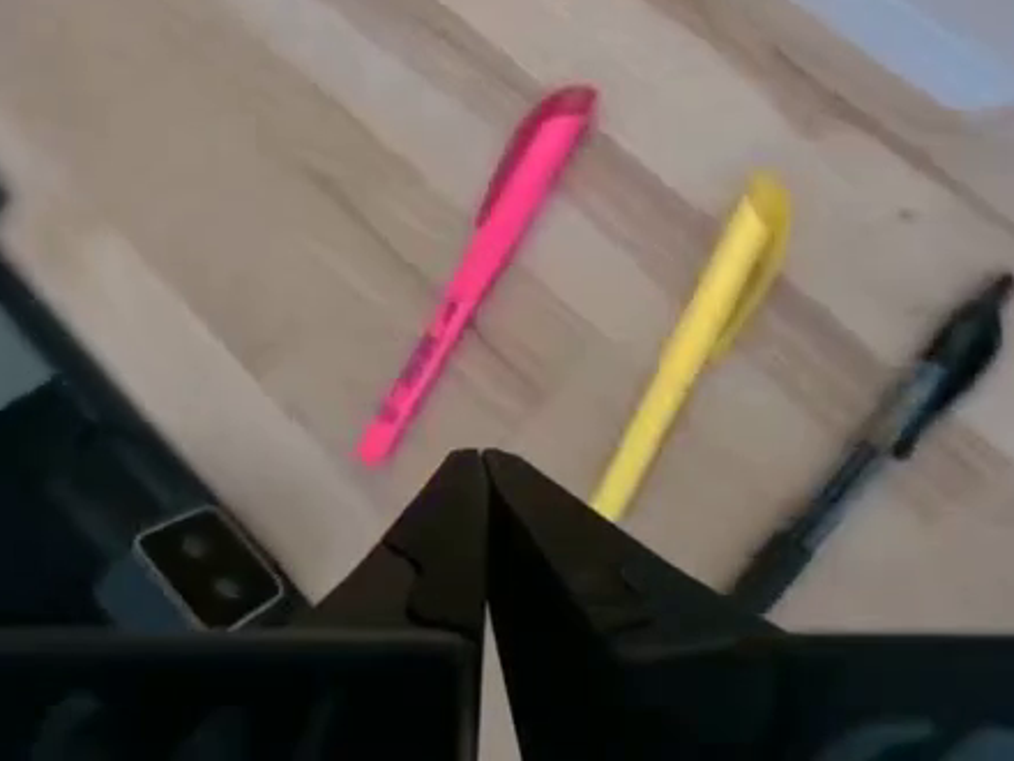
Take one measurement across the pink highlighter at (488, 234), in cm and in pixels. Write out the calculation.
Real span ≈ 13.3 cm
Edges: (357, 455), (577, 86)
Span in pixels = √((577 − 357)² + (455 − 86)²) = 430 px
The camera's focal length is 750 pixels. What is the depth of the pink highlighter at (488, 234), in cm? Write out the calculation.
Distance = focal length × real span / span in pixels = 750 × 13.3 / 430 = 23.2 cm
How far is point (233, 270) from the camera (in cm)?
26.1
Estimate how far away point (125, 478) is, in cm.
25.5
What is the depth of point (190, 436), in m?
0.268
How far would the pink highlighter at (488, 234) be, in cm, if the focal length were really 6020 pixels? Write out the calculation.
Distance = focal length × real span / span in pixels = 6020 × 13.3 / 430 = 186.2 cm
